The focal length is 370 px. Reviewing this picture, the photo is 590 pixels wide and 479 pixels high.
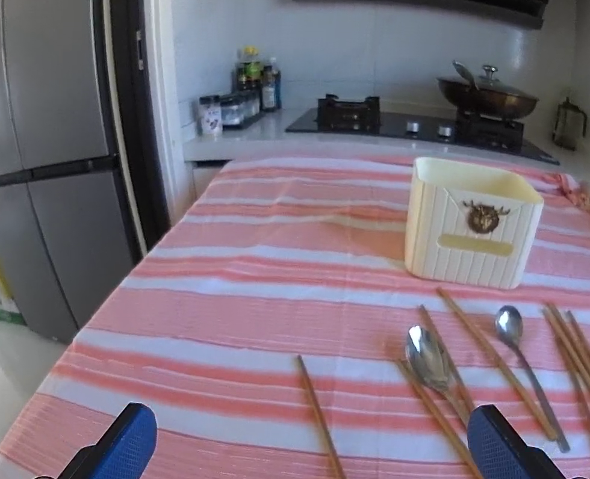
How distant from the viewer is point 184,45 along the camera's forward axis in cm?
85.5

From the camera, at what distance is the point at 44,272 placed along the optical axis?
1188 mm

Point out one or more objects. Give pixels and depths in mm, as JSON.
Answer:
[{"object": "striped tablecloth", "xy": [217, 288], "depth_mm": 440}]

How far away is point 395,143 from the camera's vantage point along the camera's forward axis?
0.843 m

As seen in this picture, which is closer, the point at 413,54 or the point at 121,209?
the point at 121,209

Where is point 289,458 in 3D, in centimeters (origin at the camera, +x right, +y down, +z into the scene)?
(-0.5, 16.1, 24.1)

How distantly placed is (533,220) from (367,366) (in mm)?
262

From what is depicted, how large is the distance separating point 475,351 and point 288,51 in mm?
1281

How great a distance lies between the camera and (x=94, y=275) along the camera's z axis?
1123mm

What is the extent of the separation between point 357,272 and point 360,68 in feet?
3.523

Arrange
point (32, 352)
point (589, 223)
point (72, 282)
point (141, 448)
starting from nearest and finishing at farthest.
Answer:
point (141, 448)
point (589, 223)
point (72, 282)
point (32, 352)

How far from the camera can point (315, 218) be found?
23.53 inches

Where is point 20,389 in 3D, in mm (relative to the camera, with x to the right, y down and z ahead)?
(-1198, 578, 1179)

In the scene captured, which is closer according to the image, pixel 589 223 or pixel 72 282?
pixel 589 223

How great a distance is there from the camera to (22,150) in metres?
0.950

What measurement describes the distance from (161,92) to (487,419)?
901 millimetres

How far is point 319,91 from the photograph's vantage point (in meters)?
1.343

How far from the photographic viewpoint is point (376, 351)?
33.9 centimetres
